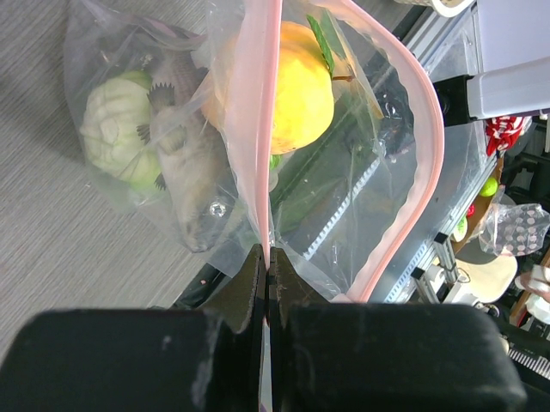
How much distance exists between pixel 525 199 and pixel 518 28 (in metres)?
3.294

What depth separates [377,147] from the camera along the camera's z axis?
1.868 ft

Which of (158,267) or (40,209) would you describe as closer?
(40,209)

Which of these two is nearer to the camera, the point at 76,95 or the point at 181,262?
the point at 76,95

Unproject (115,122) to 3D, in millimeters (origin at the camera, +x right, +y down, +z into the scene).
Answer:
(-124, -66, 260)

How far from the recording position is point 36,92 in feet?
0.883

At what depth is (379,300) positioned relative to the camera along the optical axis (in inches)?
30.74

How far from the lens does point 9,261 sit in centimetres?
29.5

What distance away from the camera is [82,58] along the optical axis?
0.921 ft

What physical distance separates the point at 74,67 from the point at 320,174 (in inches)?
13.43

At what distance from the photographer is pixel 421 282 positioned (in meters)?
0.858

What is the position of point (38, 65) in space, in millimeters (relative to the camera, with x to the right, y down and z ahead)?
(-189, -113, 265)

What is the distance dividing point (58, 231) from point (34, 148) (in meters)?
0.078

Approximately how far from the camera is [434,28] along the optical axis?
22.64 inches

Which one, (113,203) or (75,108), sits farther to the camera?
(113,203)

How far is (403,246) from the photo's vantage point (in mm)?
769

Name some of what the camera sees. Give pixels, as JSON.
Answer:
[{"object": "zipper", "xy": [264, 172]}]

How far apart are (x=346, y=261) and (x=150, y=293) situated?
0.360 meters
